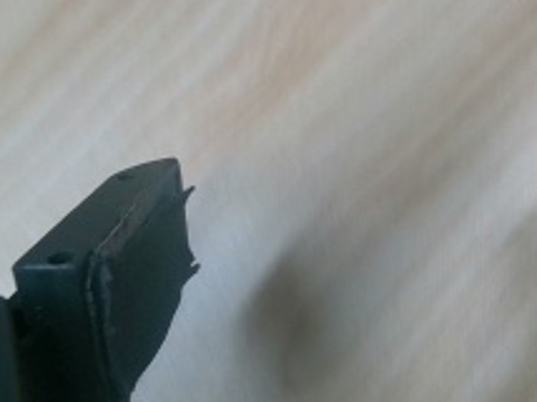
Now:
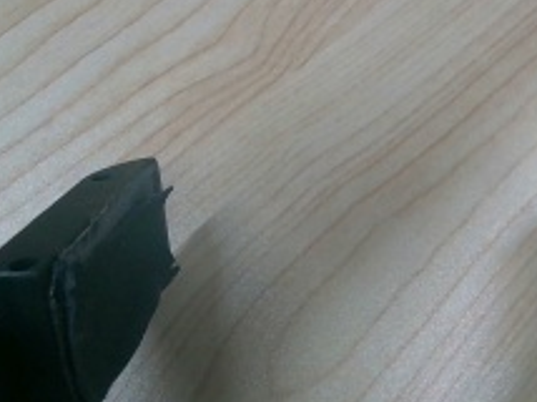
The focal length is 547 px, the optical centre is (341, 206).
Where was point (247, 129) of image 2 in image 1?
[255, 143]
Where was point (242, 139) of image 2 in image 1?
[251, 153]
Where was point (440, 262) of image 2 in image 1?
[433, 257]
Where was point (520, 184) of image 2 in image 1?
[511, 176]
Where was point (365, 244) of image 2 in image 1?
[363, 244]
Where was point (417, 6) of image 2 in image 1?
[411, 3]
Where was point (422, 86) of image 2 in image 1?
[416, 86]
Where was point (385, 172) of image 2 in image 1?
[381, 174]
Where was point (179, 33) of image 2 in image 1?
[193, 58]
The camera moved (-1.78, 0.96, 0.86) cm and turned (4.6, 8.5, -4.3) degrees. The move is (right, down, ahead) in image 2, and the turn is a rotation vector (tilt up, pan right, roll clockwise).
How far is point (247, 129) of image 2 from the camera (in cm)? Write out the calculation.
Same point in image 1: (255, 143)
Lens distortion: small
Without the rotation = (255, 143) rotated by (-4.6, -8.5, 4.3) degrees = (174, 176)
Disparity in x = 174 − 247 = -73 px
Pixels from centre = 174 − 341 = -167 px
Depth = (focal length × move right − pixels from centre × move ahead) ÷ disparity = (547 × (-1.78) − (-167) × 0.86) ÷ (-73) = (-973.66 − (-143.62)) ÷ (-73) = -830.04 ÷ (-73) = 11.4 cm
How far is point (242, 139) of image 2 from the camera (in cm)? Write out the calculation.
Same point in image 1: (251, 153)
Lens distortion: small
Without the rotation = (251, 153) rotated by (-4.6, -8.5, 4.3) degrees = (168, 186)
Disparity in x = 168 − 242 = -74 px
Pixels from centre = 168 − 341 = -173 px
Depth = (focal length × move right − pixels from centre × move ahead) ÷ disparity = (547 × (-1.78) − (-173) × 0.86) ÷ (-74) = (-973.66 − (-148.78)) ÷ (-74) = -824.88 ÷ (-74) = 11.1 cm
